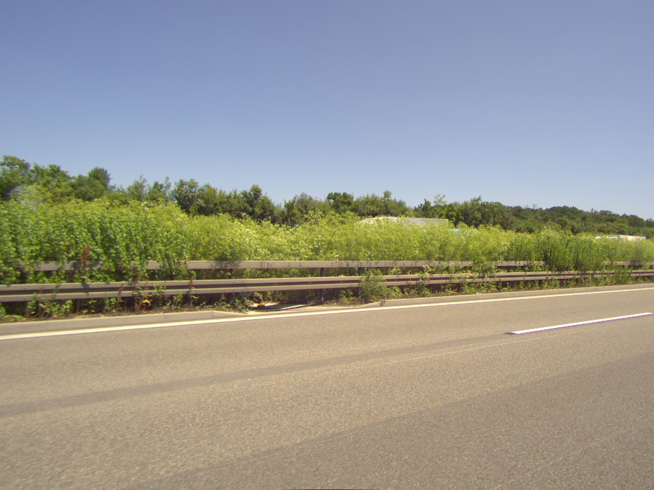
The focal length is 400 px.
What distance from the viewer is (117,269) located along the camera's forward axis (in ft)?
27.8

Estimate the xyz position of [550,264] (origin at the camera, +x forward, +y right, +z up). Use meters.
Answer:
(16.64, 9.32, -0.79)

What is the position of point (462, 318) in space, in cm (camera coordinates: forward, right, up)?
(902, 306, -159)

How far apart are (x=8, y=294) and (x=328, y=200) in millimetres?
36459

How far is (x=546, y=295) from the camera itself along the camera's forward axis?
555 inches

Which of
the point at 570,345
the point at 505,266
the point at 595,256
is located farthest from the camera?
the point at 595,256

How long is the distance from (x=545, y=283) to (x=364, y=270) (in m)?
9.42

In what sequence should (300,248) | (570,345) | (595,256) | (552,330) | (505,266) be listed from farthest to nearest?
(595,256), (505,266), (300,248), (552,330), (570,345)

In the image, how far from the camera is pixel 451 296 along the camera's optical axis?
12.8 meters

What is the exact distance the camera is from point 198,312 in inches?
345

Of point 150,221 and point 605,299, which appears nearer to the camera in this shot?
point 150,221

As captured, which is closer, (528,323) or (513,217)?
(528,323)

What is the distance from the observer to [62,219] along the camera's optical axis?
814 centimetres

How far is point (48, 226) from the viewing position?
7.90 meters

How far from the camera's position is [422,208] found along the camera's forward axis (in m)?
49.2

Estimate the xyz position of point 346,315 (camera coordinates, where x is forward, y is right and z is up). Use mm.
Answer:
(9248, 454, -1556)

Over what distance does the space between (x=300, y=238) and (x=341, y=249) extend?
49.4 inches

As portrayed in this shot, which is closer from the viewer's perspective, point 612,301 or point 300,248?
point 300,248

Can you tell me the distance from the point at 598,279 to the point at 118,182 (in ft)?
110

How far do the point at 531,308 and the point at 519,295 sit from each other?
3296 mm

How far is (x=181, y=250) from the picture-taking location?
9.10 meters

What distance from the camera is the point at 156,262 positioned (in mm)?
8981

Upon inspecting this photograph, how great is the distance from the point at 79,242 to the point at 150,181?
92.2 ft
